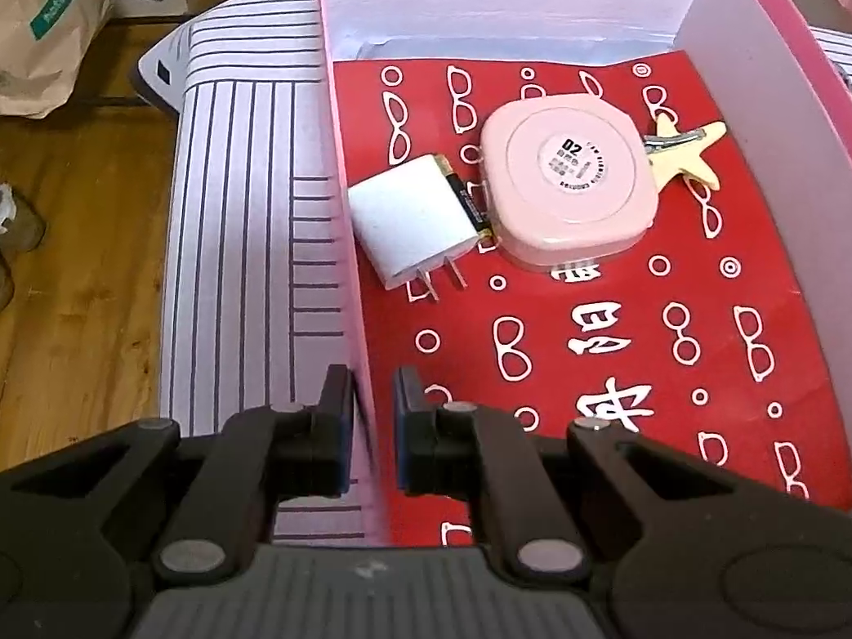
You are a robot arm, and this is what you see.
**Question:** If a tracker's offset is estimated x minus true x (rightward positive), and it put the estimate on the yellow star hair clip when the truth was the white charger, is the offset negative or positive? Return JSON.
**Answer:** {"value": "positive"}

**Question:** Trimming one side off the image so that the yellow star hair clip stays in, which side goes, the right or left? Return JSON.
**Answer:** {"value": "left"}

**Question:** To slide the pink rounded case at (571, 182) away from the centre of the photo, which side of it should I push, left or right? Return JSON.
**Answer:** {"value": "left"}

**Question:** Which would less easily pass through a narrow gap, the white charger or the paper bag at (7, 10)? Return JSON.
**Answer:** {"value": "the paper bag"}

